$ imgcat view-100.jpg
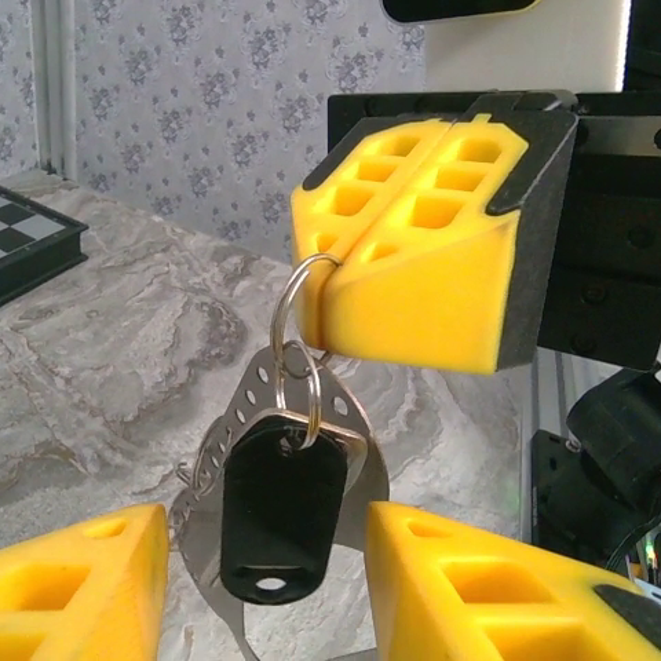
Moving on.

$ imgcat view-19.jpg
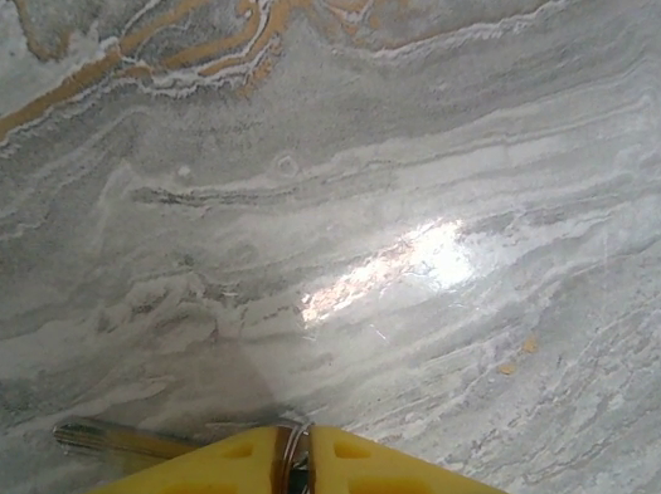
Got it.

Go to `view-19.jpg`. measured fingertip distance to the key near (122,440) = 0.03 m
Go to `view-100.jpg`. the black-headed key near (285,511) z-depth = 0.10 m
